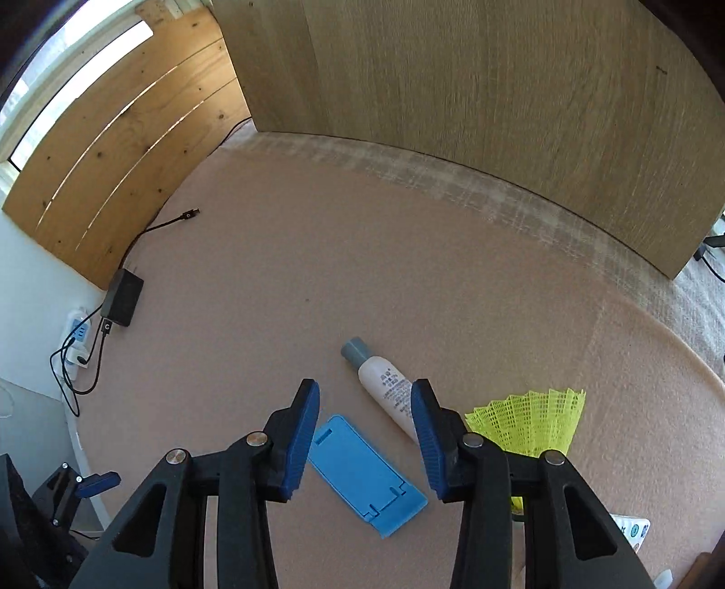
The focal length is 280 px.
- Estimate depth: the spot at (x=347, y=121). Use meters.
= 0.25
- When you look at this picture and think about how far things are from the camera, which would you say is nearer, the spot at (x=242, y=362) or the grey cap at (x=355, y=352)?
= grey cap at (x=355, y=352)
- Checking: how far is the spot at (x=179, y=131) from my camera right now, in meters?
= 0.30
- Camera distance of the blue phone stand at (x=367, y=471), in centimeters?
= 14
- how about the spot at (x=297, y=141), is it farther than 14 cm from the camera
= yes
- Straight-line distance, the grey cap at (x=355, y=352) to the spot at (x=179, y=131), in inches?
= 18
